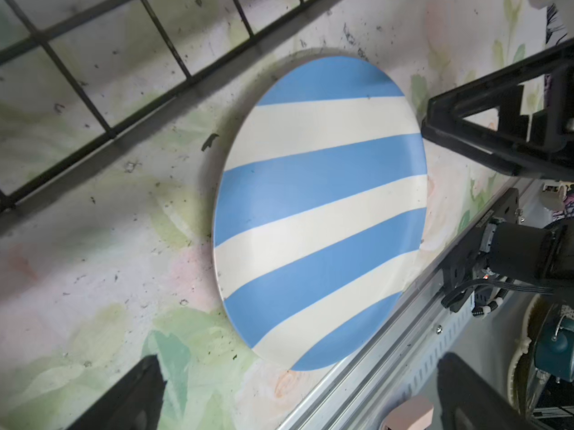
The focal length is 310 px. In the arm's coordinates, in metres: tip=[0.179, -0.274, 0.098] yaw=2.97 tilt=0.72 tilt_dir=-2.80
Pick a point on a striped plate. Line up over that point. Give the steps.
Striped plate: pixel (323, 188)
Going straight down, the gripper lands at: (196, 281)
Error right in the picture ≈ 0.090 m
Error up in the picture ≈ 0.042 m
Picture right, in the arm's axes = (cos(yaw), sin(yaw)) = (cos(2.97), sin(2.97)) = (-0.985, 0.171)
Picture up, in the arm's axes = (-sin(yaw), cos(yaw)) = (-0.171, -0.985)
Move = error right × picture right + error up × picture up = 0.090 × (-0.985, 0.171) + 0.042 × (-0.171, -0.985) = (-0.096, -0.026) m
Goal = tip + move = (0.179, -0.274) + (-0.096, -0.026) = (0.083, -0.300) m
Length of the move = √((-0.096)² + (-0.026)²) = 0.099 m
Lined up before the move (within 0.02 m)? 0.099 ≥ 0.02, so no
